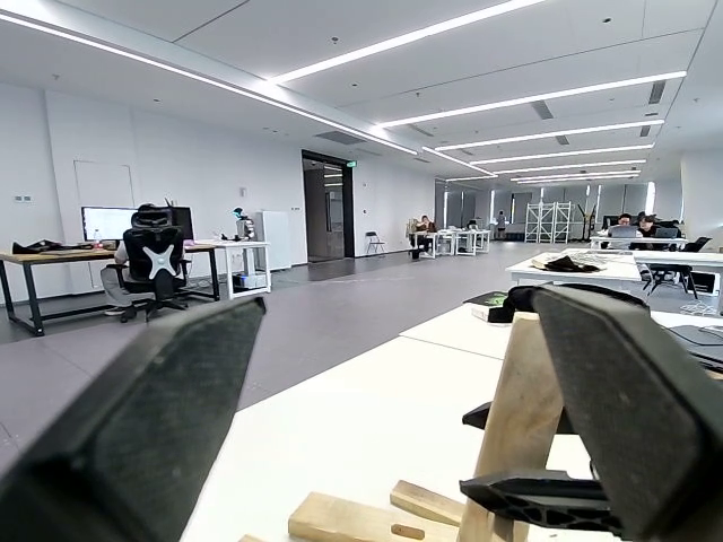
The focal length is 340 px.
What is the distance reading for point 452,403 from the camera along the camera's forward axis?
0.53m

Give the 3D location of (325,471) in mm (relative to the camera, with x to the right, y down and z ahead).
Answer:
(-53, 202, 381)

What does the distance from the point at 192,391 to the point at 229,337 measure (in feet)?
0.05

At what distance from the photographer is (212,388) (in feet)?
0.23

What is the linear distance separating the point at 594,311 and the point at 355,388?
0.53 m

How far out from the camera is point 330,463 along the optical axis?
1.293 ft

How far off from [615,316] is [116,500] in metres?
0.09

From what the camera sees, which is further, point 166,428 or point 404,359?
point 404,359

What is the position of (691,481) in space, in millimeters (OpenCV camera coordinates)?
(43, 26, 45)

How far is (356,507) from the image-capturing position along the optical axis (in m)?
0.30

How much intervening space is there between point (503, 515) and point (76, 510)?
0.646 feet

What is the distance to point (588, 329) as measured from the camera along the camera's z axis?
6.9 centimetres

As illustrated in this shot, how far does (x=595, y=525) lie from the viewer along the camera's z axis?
0.518ft

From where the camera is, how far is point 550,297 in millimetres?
82

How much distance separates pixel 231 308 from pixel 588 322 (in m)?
0.08

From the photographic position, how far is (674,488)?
0.05 m

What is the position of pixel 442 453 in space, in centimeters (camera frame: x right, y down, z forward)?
(8.3, 19.8, 41.4)

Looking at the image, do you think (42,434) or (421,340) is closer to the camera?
(42,434)

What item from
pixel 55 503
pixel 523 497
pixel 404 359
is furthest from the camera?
pixel 404 359

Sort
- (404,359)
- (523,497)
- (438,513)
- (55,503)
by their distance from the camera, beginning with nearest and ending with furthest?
1. (55,503)
2. (523,497)
3. (438,513)
4. (404,359)

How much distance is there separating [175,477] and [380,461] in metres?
0.38

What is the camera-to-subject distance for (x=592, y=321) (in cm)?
6.7
